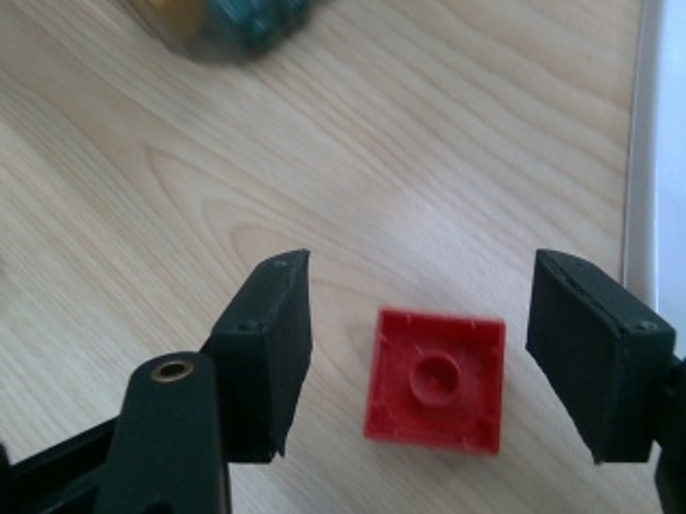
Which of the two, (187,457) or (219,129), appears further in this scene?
(219,129)

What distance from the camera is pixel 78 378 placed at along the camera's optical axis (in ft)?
0.493

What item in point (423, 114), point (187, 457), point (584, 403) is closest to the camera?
point (187, 457)

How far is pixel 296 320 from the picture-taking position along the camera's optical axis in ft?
0.292

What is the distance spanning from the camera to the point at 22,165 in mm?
178

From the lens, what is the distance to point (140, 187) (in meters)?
0.167

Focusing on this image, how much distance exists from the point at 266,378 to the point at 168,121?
132 millimetres

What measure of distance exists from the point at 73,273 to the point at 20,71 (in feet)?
0.298

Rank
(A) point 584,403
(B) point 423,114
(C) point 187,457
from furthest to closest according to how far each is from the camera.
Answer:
(B) point 423,114, (A) point 584,403, (C) point 187,457

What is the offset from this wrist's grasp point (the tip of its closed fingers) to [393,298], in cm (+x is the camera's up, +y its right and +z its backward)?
(-0.6, -0.3, -3.0)

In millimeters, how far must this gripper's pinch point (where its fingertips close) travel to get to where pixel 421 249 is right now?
35

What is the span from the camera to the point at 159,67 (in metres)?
0.181

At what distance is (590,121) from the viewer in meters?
0.148

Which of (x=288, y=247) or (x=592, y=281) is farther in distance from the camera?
(x=288, y=247)

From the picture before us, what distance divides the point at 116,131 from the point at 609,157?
6.74 inches

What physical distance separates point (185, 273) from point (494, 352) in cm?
9.9

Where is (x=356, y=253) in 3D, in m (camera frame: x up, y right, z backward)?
(0.001, 0.005, -0.147)

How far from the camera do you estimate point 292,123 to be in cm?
16.5

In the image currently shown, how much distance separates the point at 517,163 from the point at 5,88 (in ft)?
0.637

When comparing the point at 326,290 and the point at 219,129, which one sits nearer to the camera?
the point at 326,290

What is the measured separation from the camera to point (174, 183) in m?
0.165

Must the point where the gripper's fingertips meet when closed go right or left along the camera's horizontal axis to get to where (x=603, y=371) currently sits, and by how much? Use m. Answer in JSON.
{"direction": "right", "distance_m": 0.022}

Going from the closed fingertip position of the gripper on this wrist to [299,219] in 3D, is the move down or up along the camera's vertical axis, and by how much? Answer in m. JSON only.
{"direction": "up", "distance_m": 0.019}

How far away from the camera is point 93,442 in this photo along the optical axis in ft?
0.222

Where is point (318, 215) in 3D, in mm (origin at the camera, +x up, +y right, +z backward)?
(14, -8, -153)

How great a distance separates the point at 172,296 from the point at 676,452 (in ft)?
0.449

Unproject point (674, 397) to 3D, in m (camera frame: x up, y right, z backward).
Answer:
(-0.020, 0.048, -0.063)
